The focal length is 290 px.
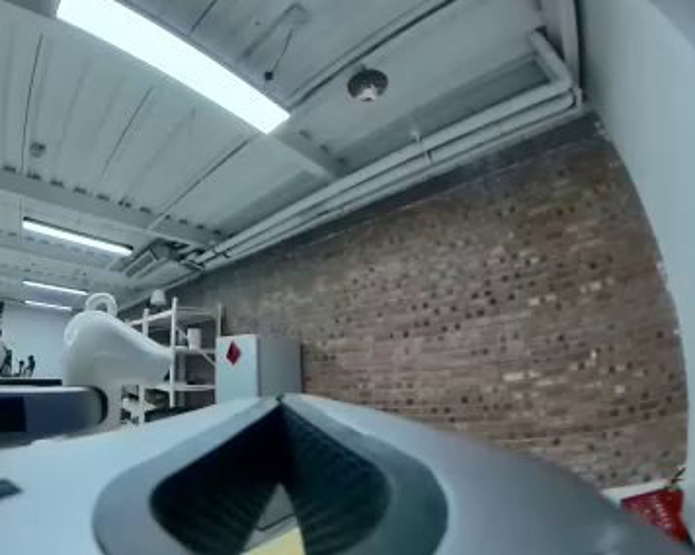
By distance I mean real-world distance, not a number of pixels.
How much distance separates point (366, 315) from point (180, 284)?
9.944ft

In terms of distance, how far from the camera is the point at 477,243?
6.203ft

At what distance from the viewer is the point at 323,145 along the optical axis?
2094 mm

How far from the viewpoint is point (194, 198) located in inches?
96.57

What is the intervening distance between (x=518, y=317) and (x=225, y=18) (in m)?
2.254

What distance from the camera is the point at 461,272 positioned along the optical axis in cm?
192.5

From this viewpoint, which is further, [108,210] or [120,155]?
[108,210]

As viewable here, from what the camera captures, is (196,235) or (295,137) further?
(196,235)

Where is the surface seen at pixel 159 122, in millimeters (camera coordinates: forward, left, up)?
(1512, 1212, 1023)

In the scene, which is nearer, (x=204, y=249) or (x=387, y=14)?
(x=387, y=14)

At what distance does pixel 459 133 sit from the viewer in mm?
1625

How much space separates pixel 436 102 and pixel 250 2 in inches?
52.77

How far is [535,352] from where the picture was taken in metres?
1.621

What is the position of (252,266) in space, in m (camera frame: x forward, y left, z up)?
(3.028, 1.005, 0.106)

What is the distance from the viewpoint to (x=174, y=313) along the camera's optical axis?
2.608m

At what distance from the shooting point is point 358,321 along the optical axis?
7.444 ft

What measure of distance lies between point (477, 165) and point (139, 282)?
4774 mm
